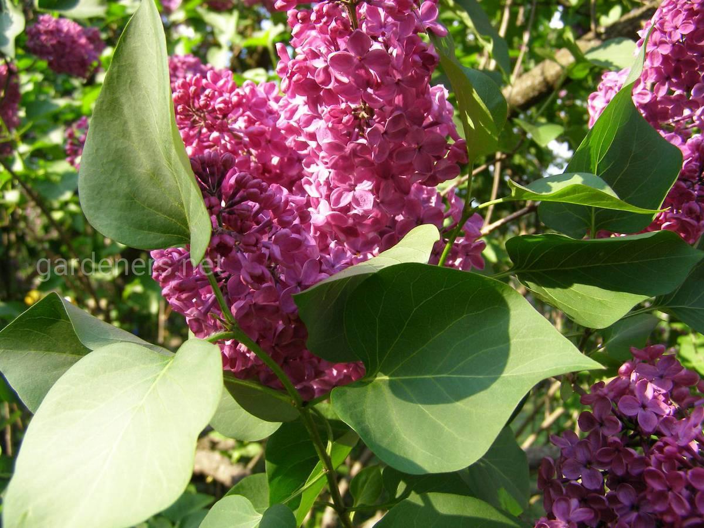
Find the distance between the green heart-shaped leaf at (443, 363) and the camera.
0.296 meters.
Can u tell how long the leaf stem at (462, 221) is
0.042 meters.
Find the distance between the leaf stem at (462, 221) and the camera.
0.345 meters.
What's the length of the vector from the leaf stem at (462, 221) to the green heart-shaped leaf at (443, 363)?
0.071 meters.
To grasp the leaf stem at (462, 221), what opening width is needed?
0.002 meters.
Planning a pinch grasp: is the green heart-shaped leaf at (443, 363) narrower than the 0.13 meters finger gap? Answer yes or no.
Yes.
